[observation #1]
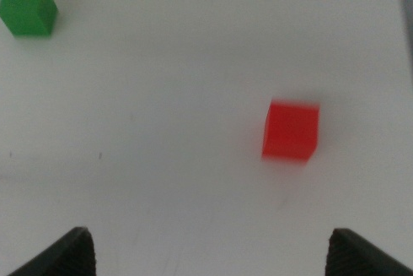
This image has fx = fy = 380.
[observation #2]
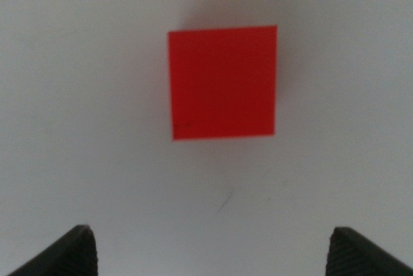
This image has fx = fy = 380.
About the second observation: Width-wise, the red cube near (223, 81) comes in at five centimetres.
